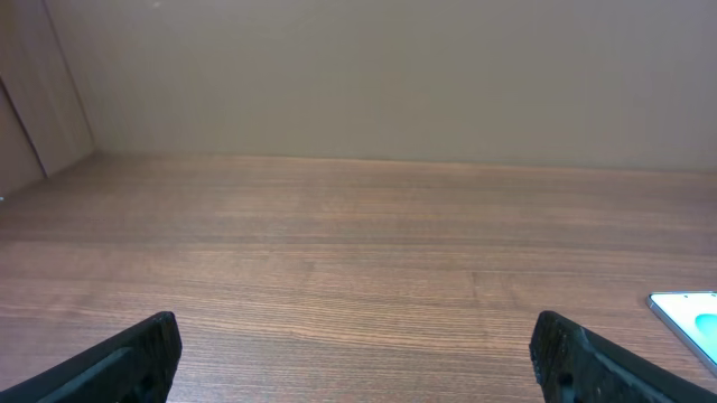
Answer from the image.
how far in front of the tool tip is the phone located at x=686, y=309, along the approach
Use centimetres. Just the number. 17.8
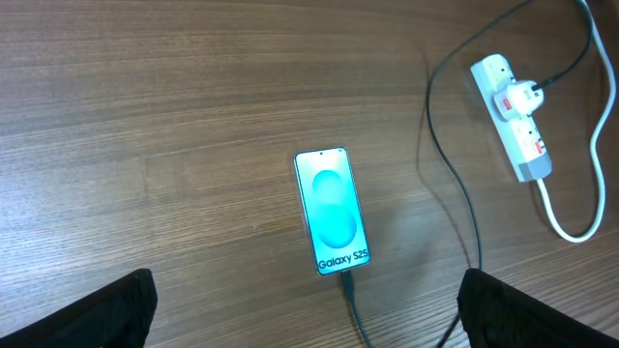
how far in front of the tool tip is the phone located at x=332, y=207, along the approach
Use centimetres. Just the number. 25.2
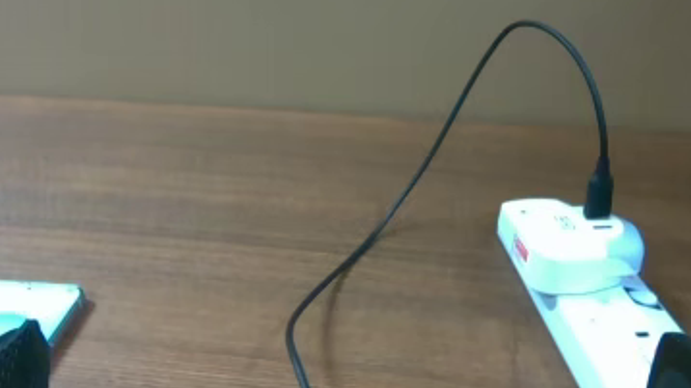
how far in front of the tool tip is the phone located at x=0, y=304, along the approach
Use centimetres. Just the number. 21.5
